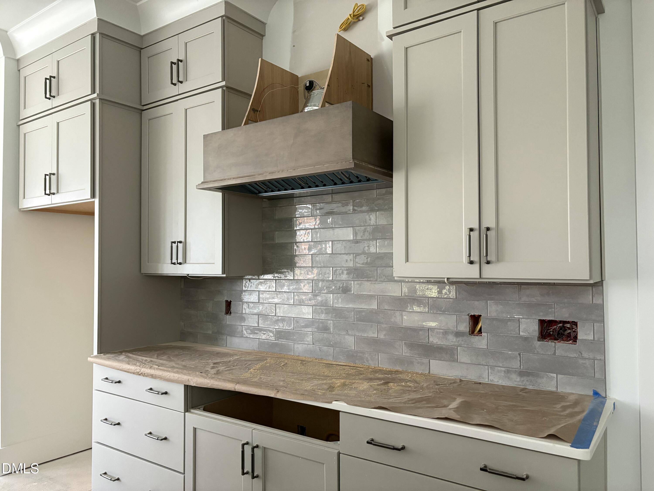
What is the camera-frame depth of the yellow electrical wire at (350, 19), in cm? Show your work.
Edge pixels: (364, 3), (344, 30)
Physical span across the line of sight ≈ 17.3 cm
Span in the image = sqrt((364 - 344)^2 + (30 - 3)^2) = 34 px
Focal length ≈ 490 px
Depth = focal length * physical span / span in the image = 490 * 17.3 / 34 = 249.3 cm
